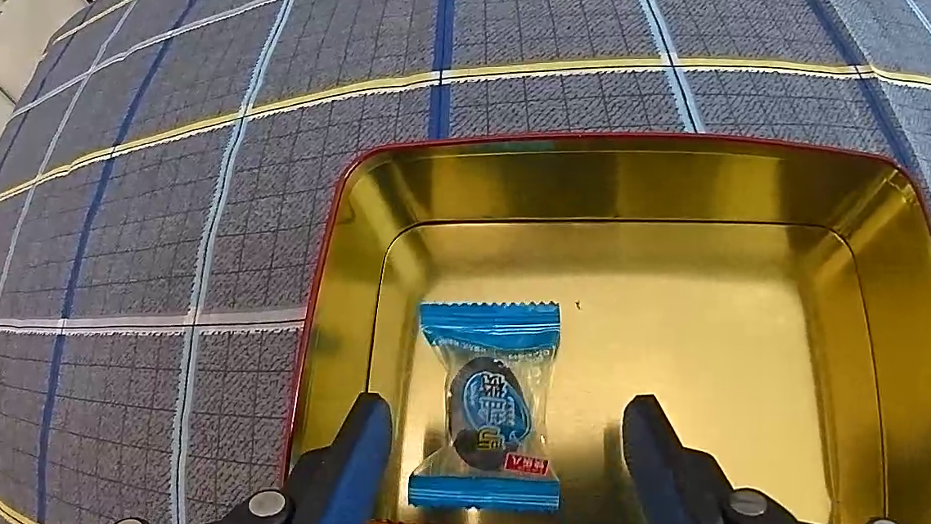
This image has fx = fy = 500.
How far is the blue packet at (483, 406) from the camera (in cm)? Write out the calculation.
Actual size ≈ 5.9 cm
Endpoints: (483, 304), (483, 508)
Size in pixels = 508 − 304 = 204 px
Distance from the camera = focal length × actual size ÷ size in pixels = 500 × 5.9 ÷ 204 = 14.5 cm
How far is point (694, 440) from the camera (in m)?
0.142
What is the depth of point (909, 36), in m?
0.207
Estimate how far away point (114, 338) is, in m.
0.178
